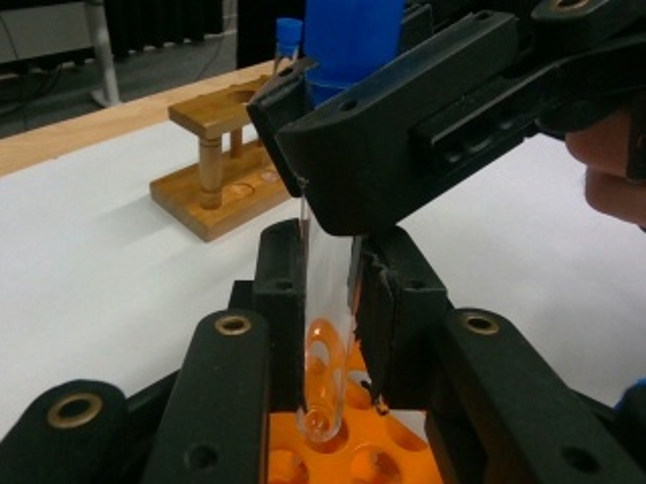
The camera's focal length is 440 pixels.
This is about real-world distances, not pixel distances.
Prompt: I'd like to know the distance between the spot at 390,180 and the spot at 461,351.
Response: Approximately 2.9 centimeters.

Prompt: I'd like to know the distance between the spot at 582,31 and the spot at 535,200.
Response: Approximately 35.1 centimeters.

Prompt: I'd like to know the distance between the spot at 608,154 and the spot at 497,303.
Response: Approximately 17.5 centimeters.

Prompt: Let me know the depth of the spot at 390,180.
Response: Approximately 7.5 centimeters.

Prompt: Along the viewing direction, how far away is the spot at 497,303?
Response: Approximately 28.9 centimeters.

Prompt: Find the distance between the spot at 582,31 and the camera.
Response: Approximately 6.9 centimeters.

